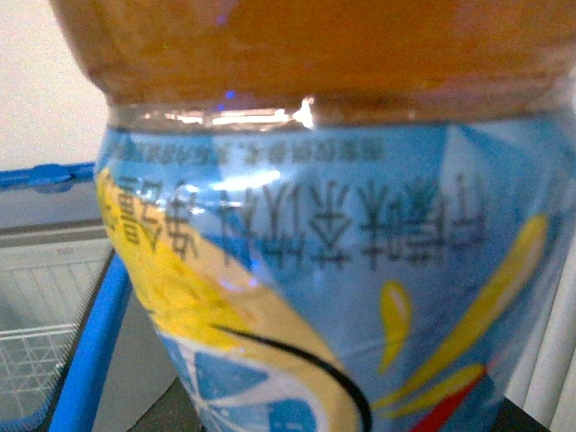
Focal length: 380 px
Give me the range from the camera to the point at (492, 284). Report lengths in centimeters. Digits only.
7
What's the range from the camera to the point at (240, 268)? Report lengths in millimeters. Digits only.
64
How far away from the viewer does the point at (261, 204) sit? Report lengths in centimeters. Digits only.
7
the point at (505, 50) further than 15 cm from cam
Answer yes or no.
No
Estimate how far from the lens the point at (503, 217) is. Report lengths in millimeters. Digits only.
70
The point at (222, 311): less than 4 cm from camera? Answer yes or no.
No
